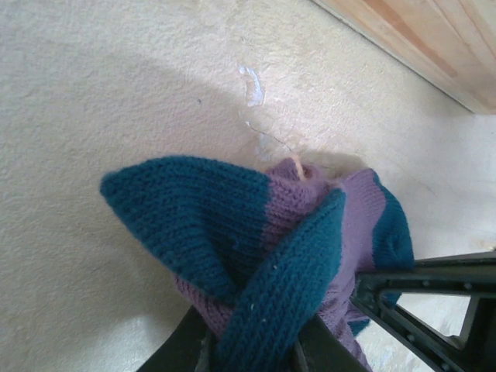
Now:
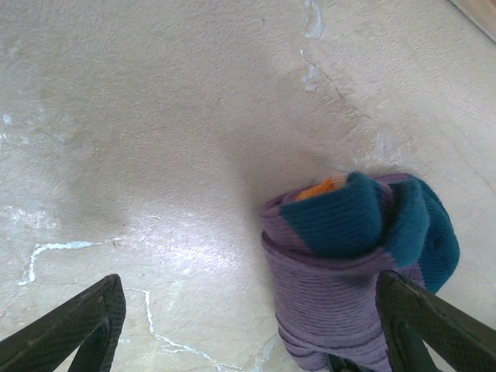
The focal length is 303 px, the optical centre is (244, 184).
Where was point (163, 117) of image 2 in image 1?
[105, 250]
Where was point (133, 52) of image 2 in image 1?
[43, 185]
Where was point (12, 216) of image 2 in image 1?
out of view
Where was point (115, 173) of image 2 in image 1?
[56, 345]
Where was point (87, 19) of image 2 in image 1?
out of view
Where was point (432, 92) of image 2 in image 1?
[372, 124]
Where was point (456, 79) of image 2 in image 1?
[387, 106]
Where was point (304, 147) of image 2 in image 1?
hidden
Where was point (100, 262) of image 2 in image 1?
out of view
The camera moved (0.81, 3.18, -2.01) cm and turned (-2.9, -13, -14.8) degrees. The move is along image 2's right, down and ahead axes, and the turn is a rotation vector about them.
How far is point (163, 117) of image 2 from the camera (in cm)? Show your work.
Same point in image 1: (105, 250)
Lens distortion: small
With the camera's turn undone = (105, 250) rotated by (2.9, 13, 14.8) degrees = (173, 204)
Disparity in y = 204 − 117 = 87 px
Pixels from centre = 204 − 184 = 20 px
Depth = (focal length × move down − pixels from centre × move ahead) / disparity = (303 × 3.18 − 20 × (-2.01)) / 87 = (963.54 − (-40.2)) / 87 = 1003.74 / 87 = 11.5 cm
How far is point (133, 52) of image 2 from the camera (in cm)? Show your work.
Same point in image 1: (43, 185)
Lens distortion: small
With the camera's turn undone = (43, 185) rotated by (2.9, 13, 14.8) degrees = (136, 133)
Disparity in y = 133 − 52 = 81 px
Pixels from centre = 133 − 184 = -51 px
Depth = (focal length × move down − pixels from centre × move ahead) / disparity = (303 × 3.18 − (-51) × (-2.01)) / 81 = (963.54 − 102.51) / 81 = 861.03 / 81 = 10.6 cm
